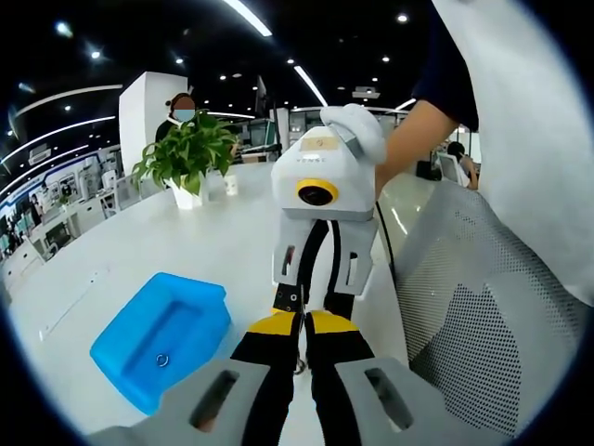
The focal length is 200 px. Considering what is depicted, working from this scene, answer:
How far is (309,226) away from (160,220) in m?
0.61

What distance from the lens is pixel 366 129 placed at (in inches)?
4.41

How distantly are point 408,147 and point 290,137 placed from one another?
5798 millimetres

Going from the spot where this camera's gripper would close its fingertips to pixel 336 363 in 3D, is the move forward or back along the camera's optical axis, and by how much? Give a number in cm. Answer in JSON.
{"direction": "back", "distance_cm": 6.0}

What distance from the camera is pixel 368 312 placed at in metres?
0.21

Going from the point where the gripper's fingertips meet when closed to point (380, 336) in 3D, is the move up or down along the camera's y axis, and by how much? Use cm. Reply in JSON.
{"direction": "down", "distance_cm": 6.6}

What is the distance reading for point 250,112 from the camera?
4865 millimetres

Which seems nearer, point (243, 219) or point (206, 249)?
point (206, 249)

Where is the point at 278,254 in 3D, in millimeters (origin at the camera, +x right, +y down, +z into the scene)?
(-19, 26, 168)

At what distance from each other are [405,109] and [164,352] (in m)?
6.73

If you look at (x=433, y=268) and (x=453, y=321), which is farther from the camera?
(x=433, y=268)

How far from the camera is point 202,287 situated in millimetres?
199

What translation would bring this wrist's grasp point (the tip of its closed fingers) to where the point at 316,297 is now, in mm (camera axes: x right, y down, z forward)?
(17, 39, 132)

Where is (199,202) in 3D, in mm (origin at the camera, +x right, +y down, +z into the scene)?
(-366, -79, 636)

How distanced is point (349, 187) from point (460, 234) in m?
0.18

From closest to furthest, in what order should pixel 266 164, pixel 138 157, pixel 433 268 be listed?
1. pixel 433 268
2. pixel 266 164
3. pixel 138 157

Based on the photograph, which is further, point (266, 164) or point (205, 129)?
point (266, 164)

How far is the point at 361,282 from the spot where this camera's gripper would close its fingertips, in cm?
5.1

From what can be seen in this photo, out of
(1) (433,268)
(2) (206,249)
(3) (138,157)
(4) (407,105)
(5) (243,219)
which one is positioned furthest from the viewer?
(4) (407,105)

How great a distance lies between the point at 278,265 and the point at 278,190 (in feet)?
0.22

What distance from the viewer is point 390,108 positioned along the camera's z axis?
4.78 metres

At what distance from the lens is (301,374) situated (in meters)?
0.15

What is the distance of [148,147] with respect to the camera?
51.4cm

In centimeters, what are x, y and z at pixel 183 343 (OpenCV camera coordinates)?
(-13.9, 14.1, 16.9)

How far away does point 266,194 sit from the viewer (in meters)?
0.71

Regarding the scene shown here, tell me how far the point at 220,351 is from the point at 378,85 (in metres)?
5.80

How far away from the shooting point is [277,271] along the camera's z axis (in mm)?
162
